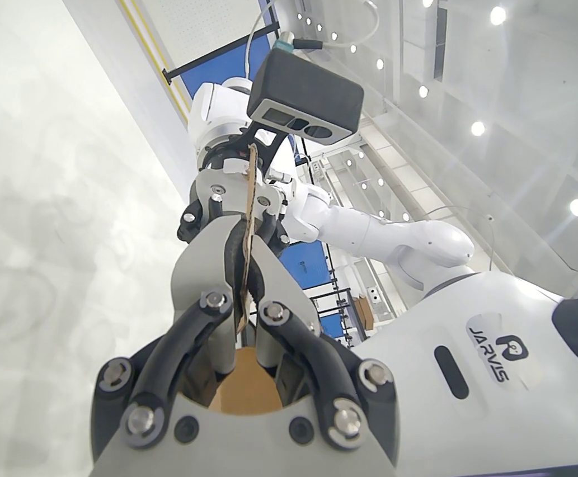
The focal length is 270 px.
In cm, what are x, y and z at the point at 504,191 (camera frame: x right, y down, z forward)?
(317.0, -69.3, 429.2)

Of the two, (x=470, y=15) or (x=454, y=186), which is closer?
(x=470, y=15)

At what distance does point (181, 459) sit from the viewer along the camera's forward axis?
4.9 cm

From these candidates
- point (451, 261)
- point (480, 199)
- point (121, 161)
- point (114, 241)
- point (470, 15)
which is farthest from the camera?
point (480, 199)

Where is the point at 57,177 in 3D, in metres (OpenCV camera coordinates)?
(-0.271, -0.073, 0.273)

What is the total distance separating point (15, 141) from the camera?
0.744 ft

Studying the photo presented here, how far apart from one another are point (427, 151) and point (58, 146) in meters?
6.01

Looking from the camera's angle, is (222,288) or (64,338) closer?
(222,288)

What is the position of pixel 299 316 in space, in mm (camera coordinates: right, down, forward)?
(4, 26, 91)

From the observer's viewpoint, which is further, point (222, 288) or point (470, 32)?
point (470, 32)

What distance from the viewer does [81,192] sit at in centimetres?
30.6

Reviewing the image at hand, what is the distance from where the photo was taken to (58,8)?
334 mm

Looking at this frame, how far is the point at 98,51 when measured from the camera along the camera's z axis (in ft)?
4.79

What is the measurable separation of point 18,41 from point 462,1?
17.396 ft

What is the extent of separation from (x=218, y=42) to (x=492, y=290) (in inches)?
114.45

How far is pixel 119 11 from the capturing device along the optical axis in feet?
6.25

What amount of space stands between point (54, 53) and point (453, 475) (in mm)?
794

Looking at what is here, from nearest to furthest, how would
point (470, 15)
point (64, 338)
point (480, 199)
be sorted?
1. point (64, 338)
2. point (470, 15)
3. point (480, 199)

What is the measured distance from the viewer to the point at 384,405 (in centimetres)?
6.8

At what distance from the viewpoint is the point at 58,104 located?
0.984 feet

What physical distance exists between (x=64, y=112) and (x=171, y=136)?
88.93 inches

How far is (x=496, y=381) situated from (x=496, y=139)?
16.199ft

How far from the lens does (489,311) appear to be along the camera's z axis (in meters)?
0.40
